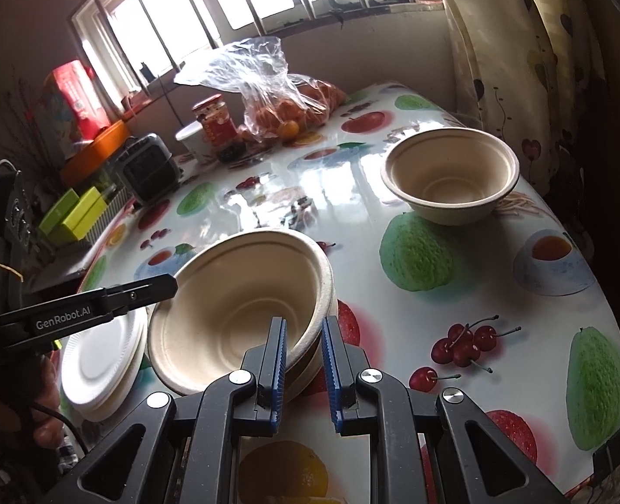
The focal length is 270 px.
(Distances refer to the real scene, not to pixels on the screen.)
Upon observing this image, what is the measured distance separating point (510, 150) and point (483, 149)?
0.122ft

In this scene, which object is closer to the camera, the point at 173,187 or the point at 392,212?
the point at 392,212

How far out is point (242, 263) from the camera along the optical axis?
0.666ft

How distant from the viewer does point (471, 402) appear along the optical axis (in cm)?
6.2

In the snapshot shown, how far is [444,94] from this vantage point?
588 millimetres

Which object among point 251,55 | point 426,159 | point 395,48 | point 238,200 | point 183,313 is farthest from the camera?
point 395,48

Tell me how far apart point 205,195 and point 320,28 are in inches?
20.44

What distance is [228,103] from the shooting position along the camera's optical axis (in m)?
0.664

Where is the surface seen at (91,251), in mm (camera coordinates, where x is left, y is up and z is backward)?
(553, 3, -514)

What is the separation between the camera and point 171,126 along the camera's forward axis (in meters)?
0.709

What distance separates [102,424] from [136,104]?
89.8 centimetres

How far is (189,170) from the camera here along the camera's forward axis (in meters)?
0.565

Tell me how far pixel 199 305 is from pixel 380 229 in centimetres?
17.4

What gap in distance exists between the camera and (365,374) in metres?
0.080

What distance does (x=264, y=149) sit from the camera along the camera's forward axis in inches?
19.09

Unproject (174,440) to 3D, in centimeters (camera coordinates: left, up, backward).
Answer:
(4.0, -5.7, -5.8)

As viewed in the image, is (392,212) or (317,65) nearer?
(392,212)

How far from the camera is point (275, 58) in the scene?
0.458 metres

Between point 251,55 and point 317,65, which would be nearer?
point 251,55

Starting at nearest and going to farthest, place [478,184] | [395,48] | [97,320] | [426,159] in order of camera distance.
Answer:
[97,320] < [478,184] < [426,159] < [395,48]

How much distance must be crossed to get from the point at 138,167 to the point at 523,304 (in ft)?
2.033

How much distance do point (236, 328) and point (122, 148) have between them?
2.663 feet

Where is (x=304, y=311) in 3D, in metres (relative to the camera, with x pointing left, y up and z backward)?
(0.004, -0.041, -0.181)
